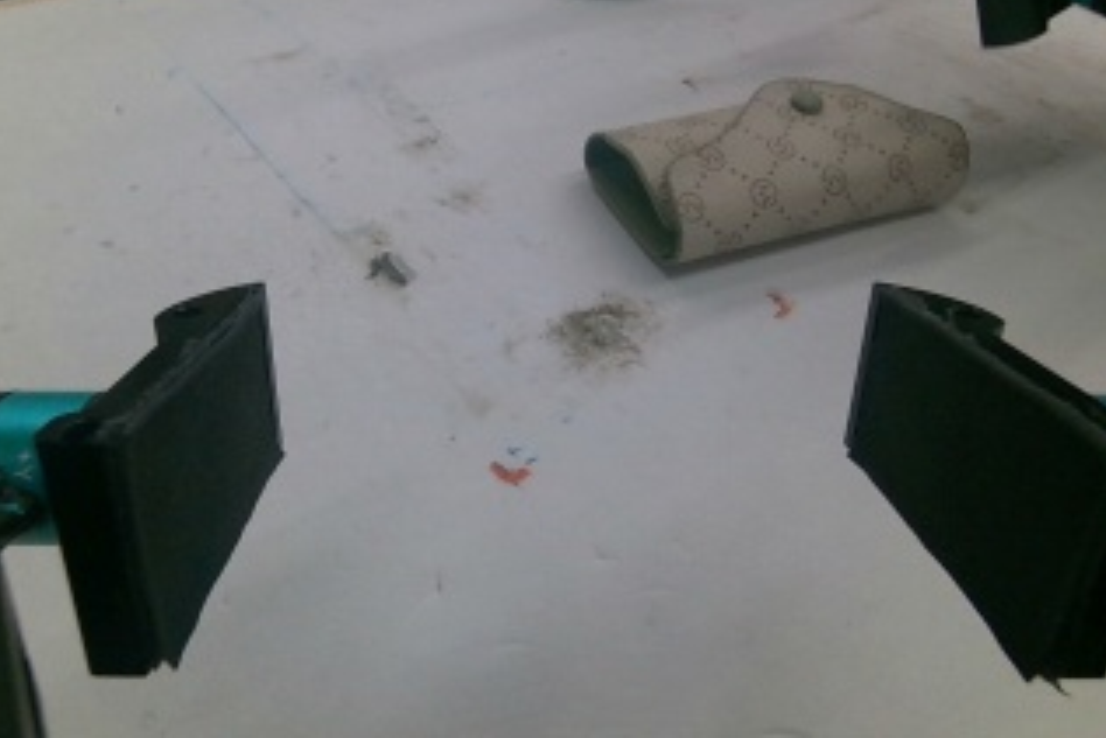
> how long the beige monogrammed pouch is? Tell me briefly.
Estimated 11.3 cm.
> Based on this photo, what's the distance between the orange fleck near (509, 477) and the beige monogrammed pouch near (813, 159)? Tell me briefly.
About 13.6 cm apart.
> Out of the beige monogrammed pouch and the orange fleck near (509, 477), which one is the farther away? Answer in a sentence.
The farther one is the beige monogrammed pouch.
